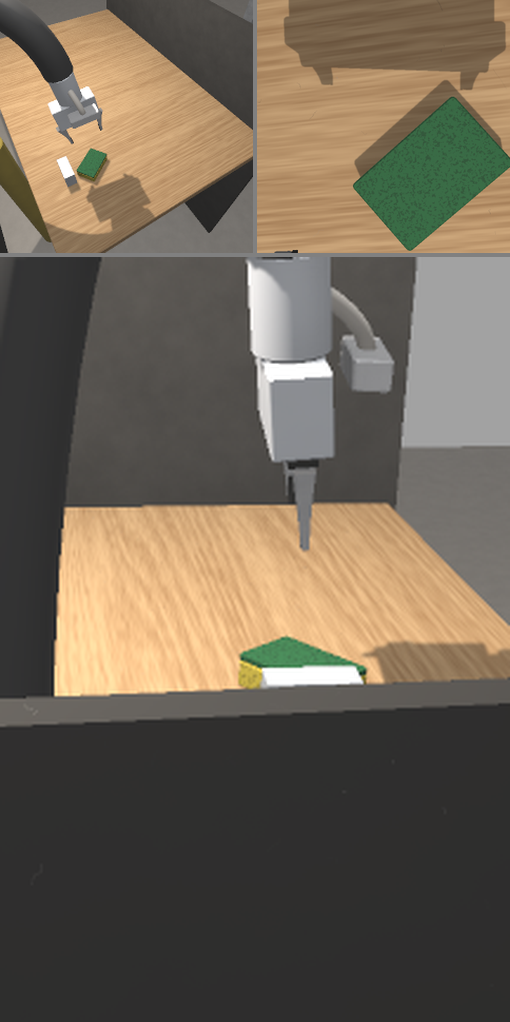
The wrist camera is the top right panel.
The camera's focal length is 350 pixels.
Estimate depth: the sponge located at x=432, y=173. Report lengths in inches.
8.8 in or so.
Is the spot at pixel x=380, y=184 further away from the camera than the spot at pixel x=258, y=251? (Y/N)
N
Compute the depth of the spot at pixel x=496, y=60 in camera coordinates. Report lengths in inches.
I'd estimate 9.7 in.
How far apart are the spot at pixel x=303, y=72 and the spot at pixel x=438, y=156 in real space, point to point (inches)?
~4.8 in
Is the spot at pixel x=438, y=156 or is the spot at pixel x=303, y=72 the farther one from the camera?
The spot at pixel x=303, y=72 is the more distant one.
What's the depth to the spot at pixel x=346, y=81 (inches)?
The depth is 10.3 in.
